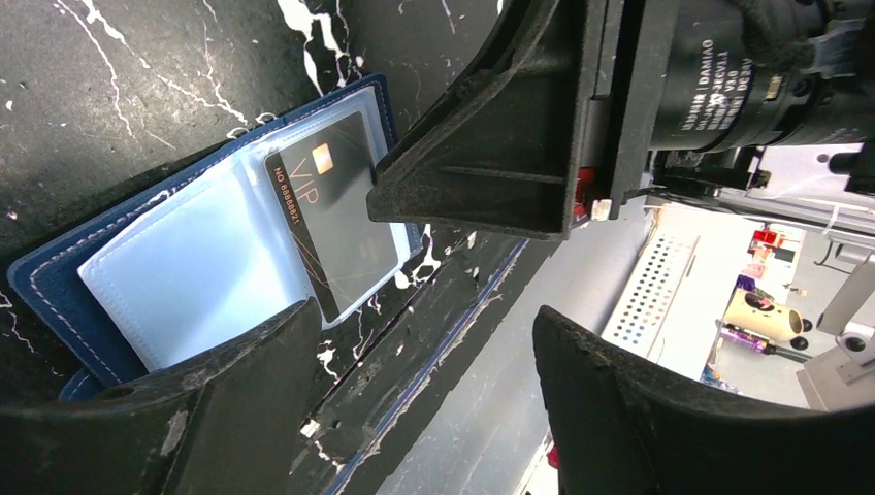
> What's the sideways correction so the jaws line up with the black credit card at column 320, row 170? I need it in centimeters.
left 4.3 centimeters
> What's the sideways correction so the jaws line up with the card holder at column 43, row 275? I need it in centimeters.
left 10.8 centimeters
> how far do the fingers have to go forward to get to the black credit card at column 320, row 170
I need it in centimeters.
6.3 centimeters
